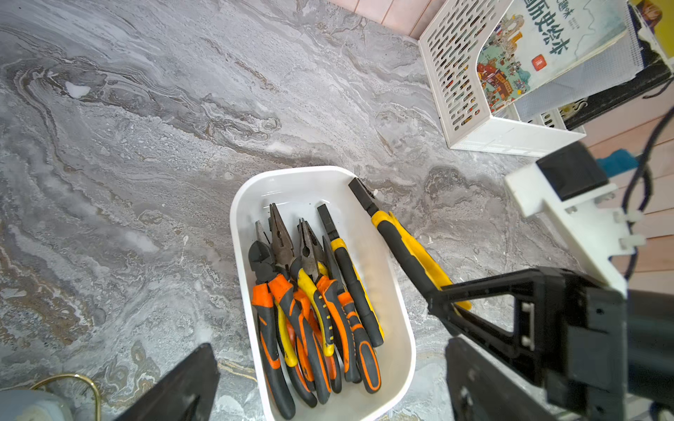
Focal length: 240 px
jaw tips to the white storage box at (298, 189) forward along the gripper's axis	21.3cm
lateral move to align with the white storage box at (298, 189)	4.0cm left
